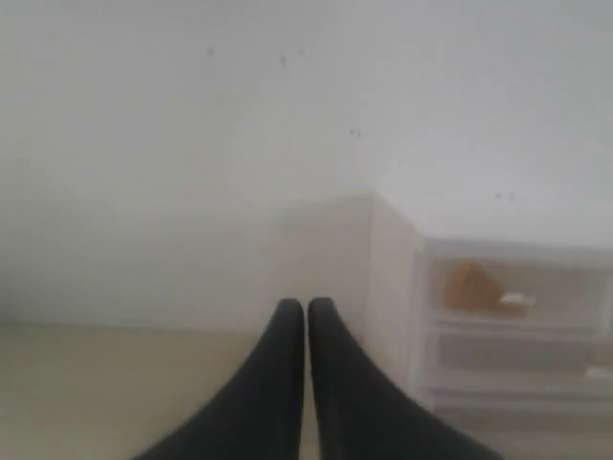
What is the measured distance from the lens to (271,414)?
68 millimetres

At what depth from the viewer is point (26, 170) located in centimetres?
63.2

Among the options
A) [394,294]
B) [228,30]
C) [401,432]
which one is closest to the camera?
[401,432]

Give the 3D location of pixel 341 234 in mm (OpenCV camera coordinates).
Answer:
(51, 35, 652)

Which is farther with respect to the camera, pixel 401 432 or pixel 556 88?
pixel 556 88

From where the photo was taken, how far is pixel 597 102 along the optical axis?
618 mm

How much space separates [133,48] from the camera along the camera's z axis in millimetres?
602

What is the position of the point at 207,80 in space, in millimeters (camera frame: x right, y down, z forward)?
(-126, -165, 610)

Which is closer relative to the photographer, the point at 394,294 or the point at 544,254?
the point at 544,254

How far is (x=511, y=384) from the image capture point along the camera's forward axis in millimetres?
456

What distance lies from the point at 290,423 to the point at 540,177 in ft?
2.152

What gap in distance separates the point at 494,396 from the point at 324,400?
17.61 inches

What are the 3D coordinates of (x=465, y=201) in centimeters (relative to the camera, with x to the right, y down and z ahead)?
(20.5, -0.9, 60.7)

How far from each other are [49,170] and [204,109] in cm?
22.3

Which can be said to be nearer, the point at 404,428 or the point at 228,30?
the point at 404,428

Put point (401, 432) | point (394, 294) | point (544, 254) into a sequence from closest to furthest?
point (401, 432), point (544, 254), point (394, 294)

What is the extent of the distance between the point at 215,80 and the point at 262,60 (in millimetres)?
65

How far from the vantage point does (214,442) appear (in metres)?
0.061

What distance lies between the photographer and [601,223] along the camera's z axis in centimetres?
52.8

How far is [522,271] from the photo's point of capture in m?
0.440

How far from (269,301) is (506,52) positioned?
456mm

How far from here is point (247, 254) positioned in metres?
0.658

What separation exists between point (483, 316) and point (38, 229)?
22.54 inches
